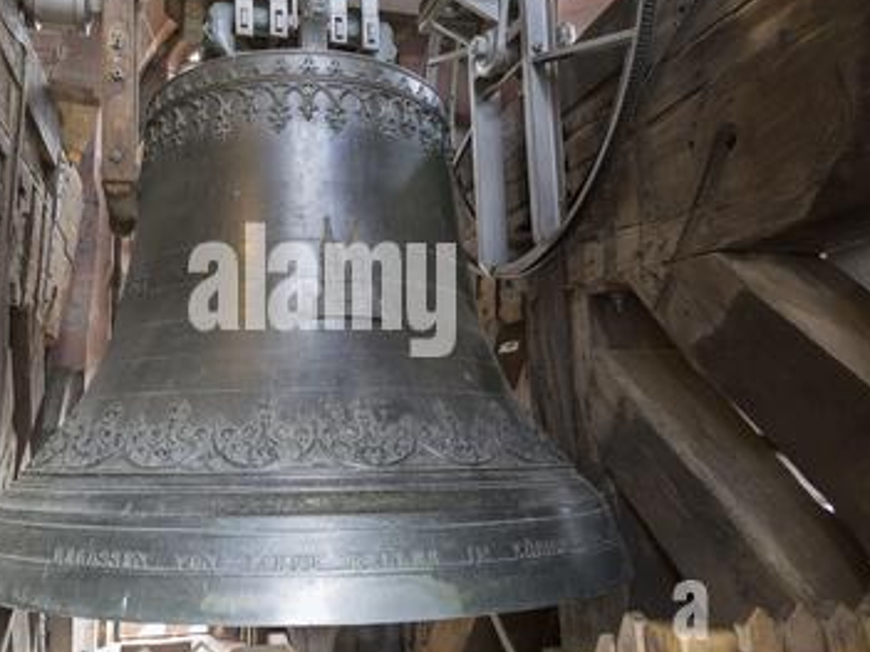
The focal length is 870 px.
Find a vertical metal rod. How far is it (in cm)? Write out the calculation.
Position in the image: (489, 174)
Edge pixels: (474, 55), (494, 268)
Size in the image = sqrt((494 - 474)**2 + (268 - 55)**2) = 214 px
Real size ~ 71.0 cm
Depth = focal length * real size / size in the image = 870 * 71.0 / 214 = 288.6 cm
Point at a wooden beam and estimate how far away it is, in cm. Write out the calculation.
Position in the image: (715, 489)
Edge pixels: (598, 358), (816, 603)
Size in the image = sqrt((816 - 598)**2 + (603 - 358)**2) = 328 px
Real size ~ 82.5 cm
Depth = focal length * real size / size in the image = 870 * 82.5 / 328 = 218.8 cm
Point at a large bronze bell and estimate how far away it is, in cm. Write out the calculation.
Position in the image: (291, 407)
Edge pixels: (286, 50), (296, 621)
Size in the image = sqrt((296 - 286)**2 + (621 - 50)**2) = 571 px
Real size ~ 113.3 cm
Depth = focal length * real size / size in the image = 870 * 113.3 / 571 = 172.6 cm
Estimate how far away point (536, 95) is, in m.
2.709
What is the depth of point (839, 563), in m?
1.934
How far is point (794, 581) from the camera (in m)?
1.929
